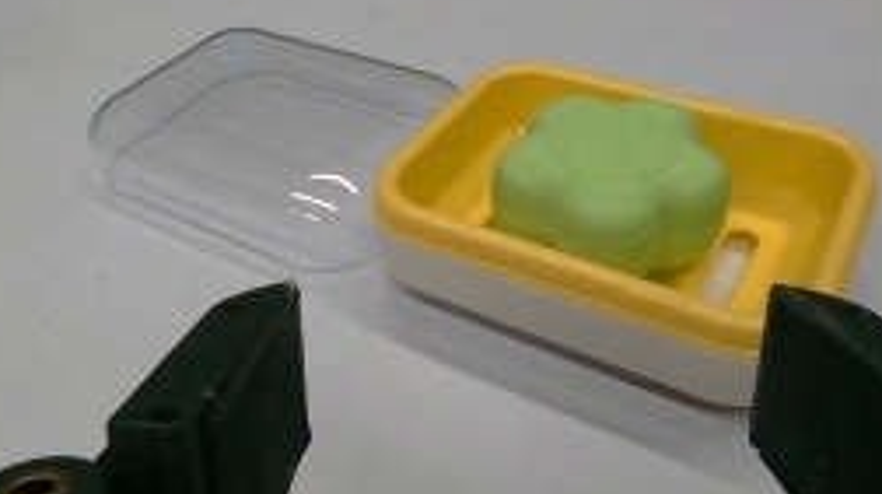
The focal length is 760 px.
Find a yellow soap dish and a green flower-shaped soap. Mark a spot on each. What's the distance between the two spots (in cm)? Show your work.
Yellow soap dish: at (670, 327), depth ≈ 18.3 cm
Green flower-shaped soap: at (610, 180), depth ≈ 19.7 cm
Difference in the image plane ≈ 4.0 cm
Depth difference = 19.7 − 18.3 = 1.4 cm
Straight-line distance = √(difference in the image plane² + depth difference²) = √(4.0² + 1.4²) = 4.2 cm
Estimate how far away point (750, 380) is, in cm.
18.1
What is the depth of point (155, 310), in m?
0.242
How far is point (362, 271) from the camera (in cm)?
24.8
